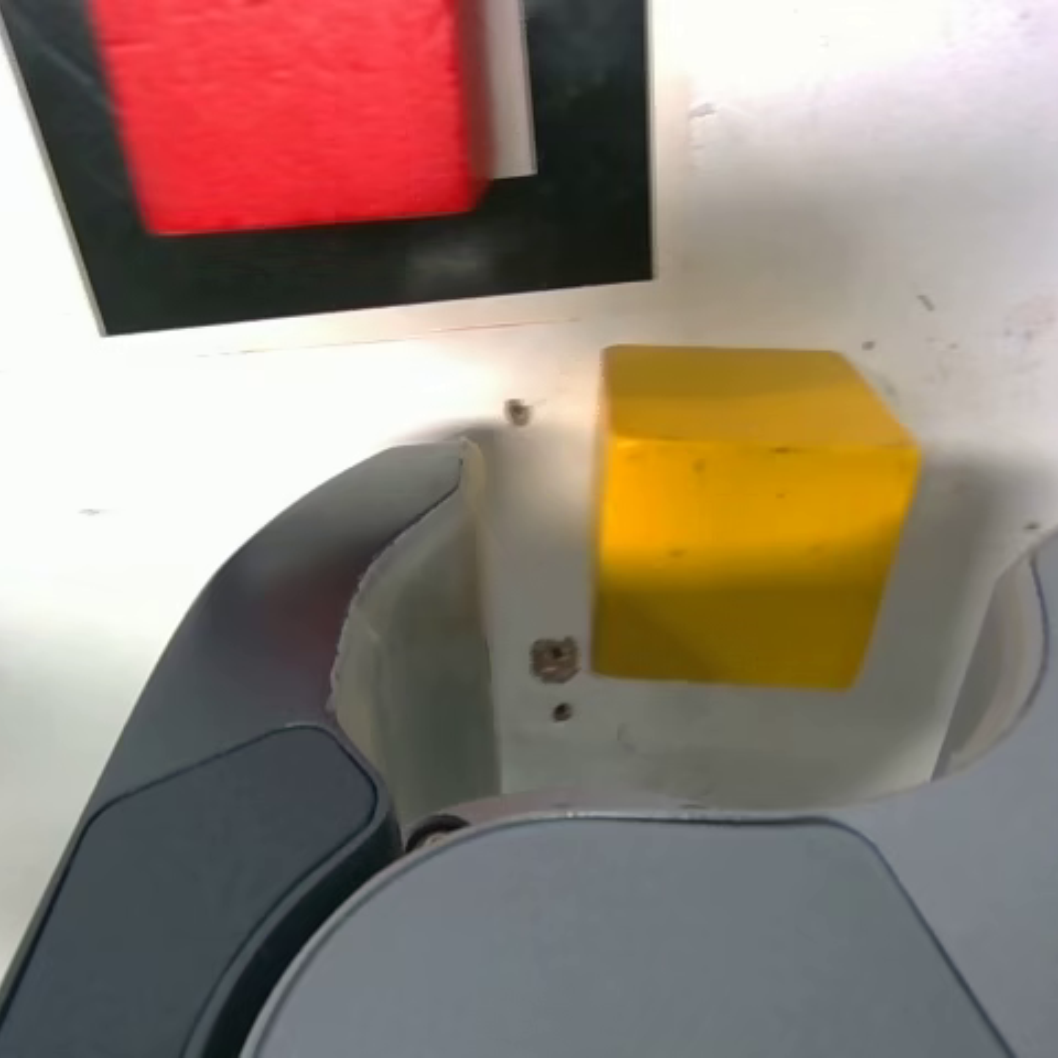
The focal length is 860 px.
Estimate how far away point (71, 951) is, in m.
0.061
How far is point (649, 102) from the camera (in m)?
0.127
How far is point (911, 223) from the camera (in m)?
0.132
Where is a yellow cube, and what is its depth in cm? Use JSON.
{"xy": [752, 519], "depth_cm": 11.5}
